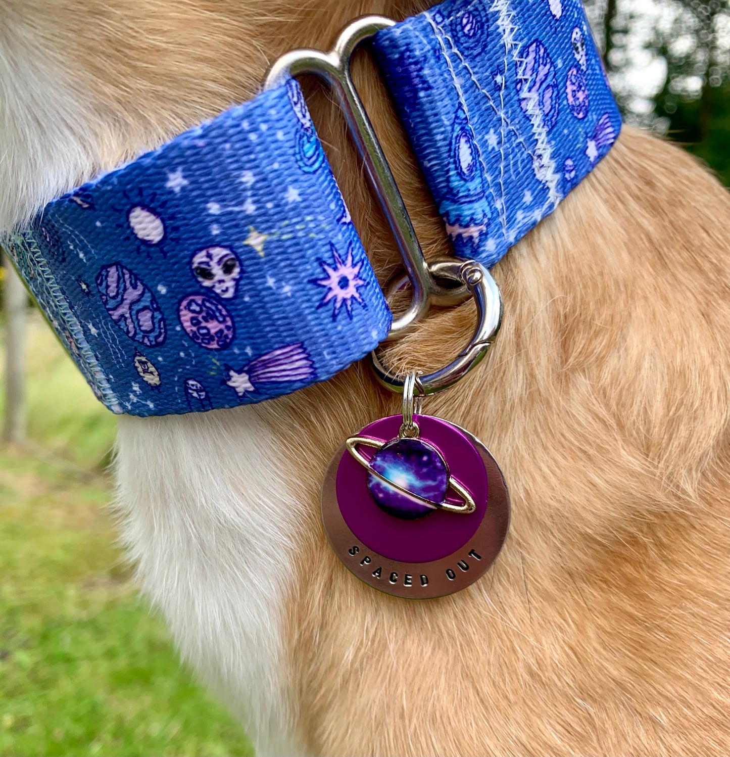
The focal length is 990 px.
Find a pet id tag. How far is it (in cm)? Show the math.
Position in the image: (415, 504)
Edges: (367, 425), (464, 587)
Span in pixels = sqrt((464 - 367)^2 + (587 - 425)^2) = 189 px
Actual span ≈ 3.3 cm
Depth = focal length * actual span / span in pixels = 990 * 3.3 / 189 = 17.3 cm
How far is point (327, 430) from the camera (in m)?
0.181
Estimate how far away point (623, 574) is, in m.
0.179
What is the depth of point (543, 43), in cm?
17.3
